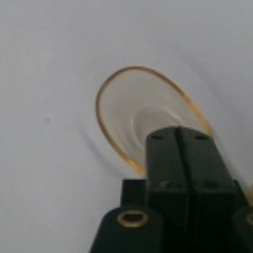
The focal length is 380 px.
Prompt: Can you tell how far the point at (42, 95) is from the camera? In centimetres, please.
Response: I'd say 13.4 centimetres.

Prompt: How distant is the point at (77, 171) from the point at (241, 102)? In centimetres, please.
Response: It comes to 5.9 centimetres.

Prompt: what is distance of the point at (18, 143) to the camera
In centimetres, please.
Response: I'd estimate 12.5 centimetres.

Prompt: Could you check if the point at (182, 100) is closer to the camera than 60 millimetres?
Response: no

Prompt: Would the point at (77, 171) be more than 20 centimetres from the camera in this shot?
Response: no

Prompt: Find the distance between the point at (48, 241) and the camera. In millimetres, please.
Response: Roughly 110 millimetres from the viewpoint.

